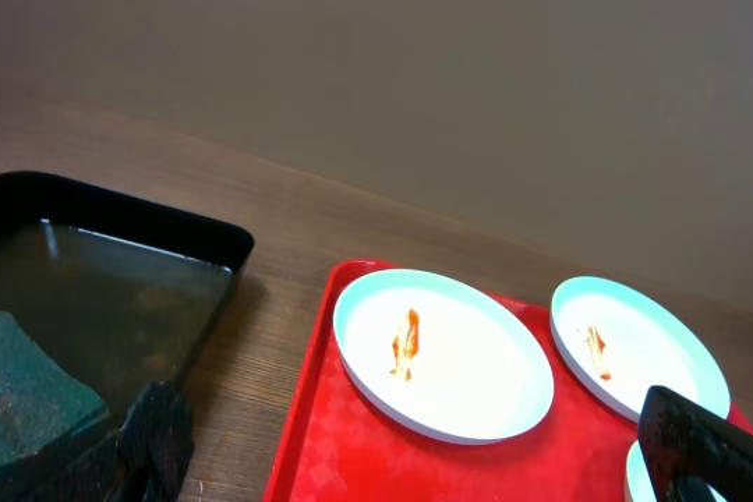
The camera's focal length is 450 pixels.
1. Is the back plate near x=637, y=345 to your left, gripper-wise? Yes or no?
No
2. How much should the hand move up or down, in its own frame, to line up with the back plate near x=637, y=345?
Down 0.223 m
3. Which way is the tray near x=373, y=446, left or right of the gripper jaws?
Left
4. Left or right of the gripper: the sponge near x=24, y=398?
Left
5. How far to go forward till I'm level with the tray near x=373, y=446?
0.130 m
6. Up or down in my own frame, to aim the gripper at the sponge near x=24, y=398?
Down
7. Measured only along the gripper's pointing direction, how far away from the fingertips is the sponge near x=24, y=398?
0.090 m
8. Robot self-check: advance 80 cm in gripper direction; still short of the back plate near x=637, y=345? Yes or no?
No
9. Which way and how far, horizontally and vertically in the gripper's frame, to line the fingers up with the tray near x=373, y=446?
Left 0.026 m, then down 0.162 m
